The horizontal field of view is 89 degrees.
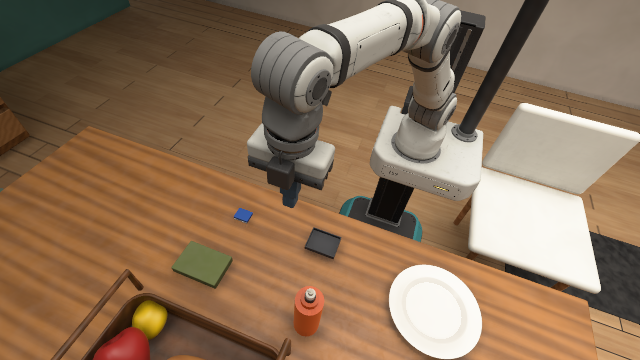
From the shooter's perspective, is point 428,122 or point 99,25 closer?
point 428,122

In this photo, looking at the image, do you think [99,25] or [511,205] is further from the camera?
[99,25]

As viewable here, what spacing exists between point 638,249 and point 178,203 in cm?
263.6

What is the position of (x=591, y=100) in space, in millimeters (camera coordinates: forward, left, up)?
(3126, -2580, 756)

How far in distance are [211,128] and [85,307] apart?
68.93 inches

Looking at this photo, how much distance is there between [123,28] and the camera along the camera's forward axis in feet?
10.822

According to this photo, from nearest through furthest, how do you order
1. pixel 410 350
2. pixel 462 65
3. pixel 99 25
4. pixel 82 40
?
pixel 410 350 → pixel 462 65 → pixel 82 40 → pixel 99 25

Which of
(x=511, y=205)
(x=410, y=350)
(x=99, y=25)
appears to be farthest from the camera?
(x=99, y=25)

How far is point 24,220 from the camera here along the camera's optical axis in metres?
1.014

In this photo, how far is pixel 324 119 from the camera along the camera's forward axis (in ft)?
8.609

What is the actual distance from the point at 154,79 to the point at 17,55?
1157 millimetres

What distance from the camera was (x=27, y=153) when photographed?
7.066 feet

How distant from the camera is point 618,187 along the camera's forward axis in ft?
7.841

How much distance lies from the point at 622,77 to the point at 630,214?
4.899 feet

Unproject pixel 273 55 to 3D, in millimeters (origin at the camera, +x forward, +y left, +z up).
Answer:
(327, 46, 124)

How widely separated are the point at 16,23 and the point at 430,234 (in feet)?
11.823

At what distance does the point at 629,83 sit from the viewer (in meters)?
2.967

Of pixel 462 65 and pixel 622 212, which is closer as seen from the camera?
pixel 462 65

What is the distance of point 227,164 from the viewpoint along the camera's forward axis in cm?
223.1

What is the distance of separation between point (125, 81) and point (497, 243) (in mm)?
2938

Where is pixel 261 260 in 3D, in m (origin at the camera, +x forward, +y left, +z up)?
(0.991, 0.176, -0.243)

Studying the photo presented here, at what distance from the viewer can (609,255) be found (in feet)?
6.517

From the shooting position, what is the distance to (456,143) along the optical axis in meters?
1.123
